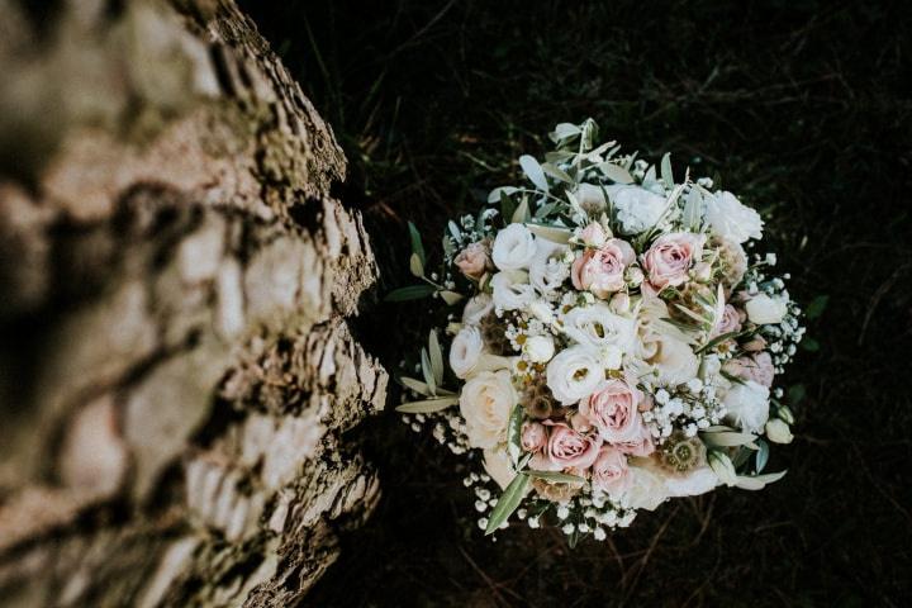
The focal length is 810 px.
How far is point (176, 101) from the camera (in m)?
0.439
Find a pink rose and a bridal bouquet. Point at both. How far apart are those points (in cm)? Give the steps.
Pink rose: pixel (613, 411), depth ≈ 55.1 cm
Bridal bouquet: pixel (604, 341), depth ≈ 55.3 cm
Difference in the image plane ≈ 4.8 cm
Depth difference = 55.3 - 55.1 = 0.2 cm
Total distance = √(difference in the image plane² + depth difference²) = √(4.8² + 0.2²) = 4.8 cm
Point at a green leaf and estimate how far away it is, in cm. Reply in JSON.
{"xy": [556, 476], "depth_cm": 56.5}
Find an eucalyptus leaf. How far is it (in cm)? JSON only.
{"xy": [427, 405], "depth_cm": 62.7}
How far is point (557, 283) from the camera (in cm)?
58.1
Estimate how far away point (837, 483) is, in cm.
86.3
